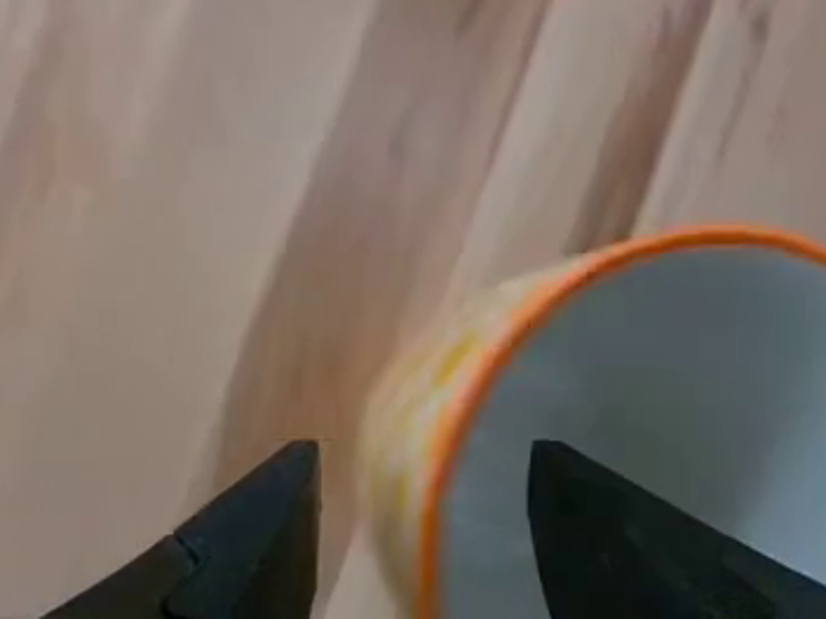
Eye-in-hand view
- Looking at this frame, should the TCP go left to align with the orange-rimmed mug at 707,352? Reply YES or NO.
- NO
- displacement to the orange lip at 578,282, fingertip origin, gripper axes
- 1.6 centimetres to the right, 3.0 centimetres up, 0.4 centimetres back
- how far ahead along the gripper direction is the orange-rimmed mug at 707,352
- ~3.2 centimetres
